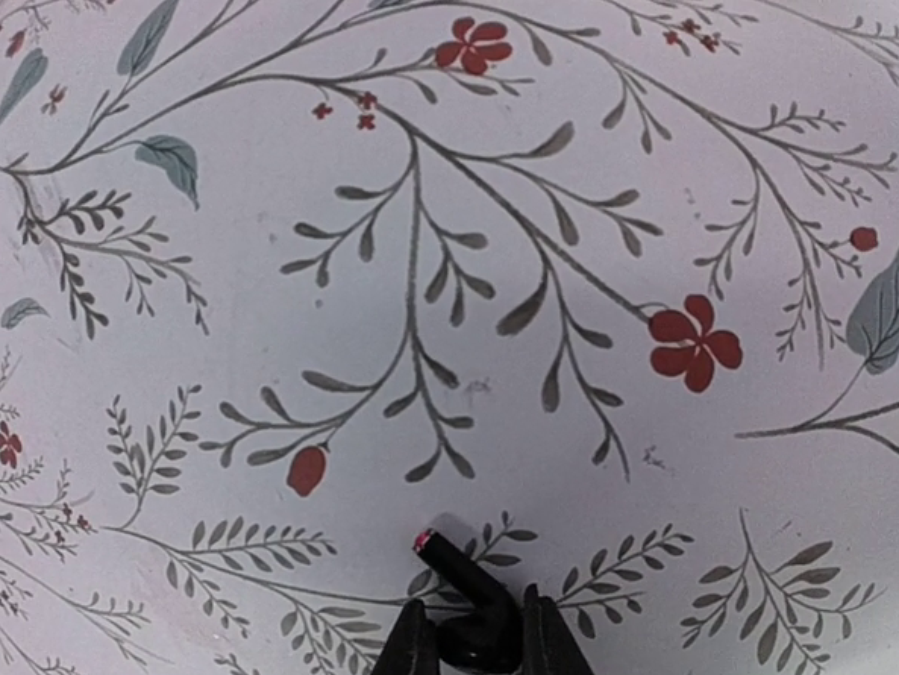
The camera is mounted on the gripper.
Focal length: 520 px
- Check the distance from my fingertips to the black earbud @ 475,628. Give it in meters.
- 0.006 meters
